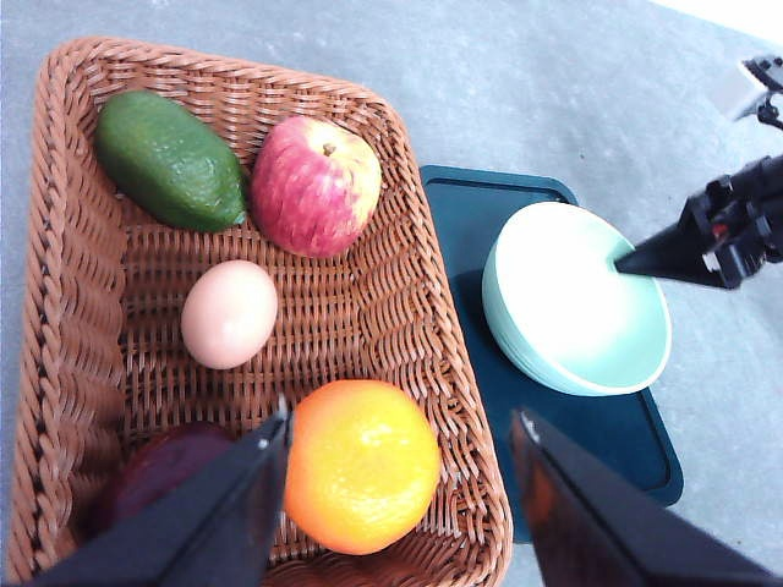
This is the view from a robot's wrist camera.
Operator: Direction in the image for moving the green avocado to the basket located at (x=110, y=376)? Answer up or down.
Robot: down
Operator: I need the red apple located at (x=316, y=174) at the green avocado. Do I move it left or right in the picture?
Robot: left
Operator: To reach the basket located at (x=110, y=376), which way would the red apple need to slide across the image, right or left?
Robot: left
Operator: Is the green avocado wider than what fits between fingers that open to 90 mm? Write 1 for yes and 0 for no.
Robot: 0
